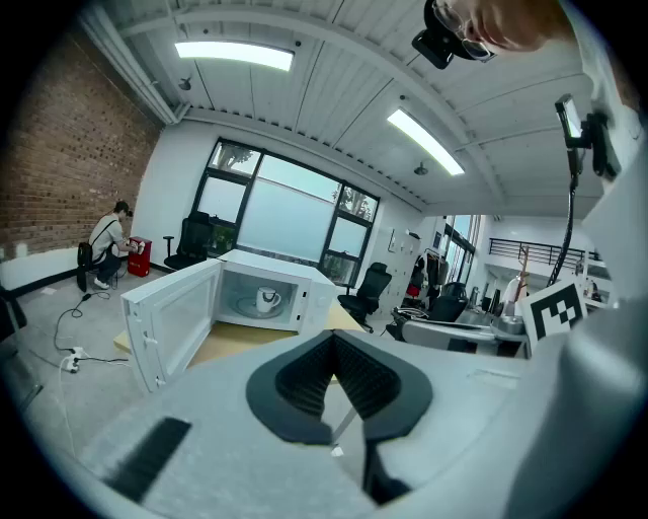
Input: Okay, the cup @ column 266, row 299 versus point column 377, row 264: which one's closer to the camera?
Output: From the camera's viewpoint, the closer of the cup @ column 266, row 299 and point column 377, row 264 is the cup @ column 266, row 299.
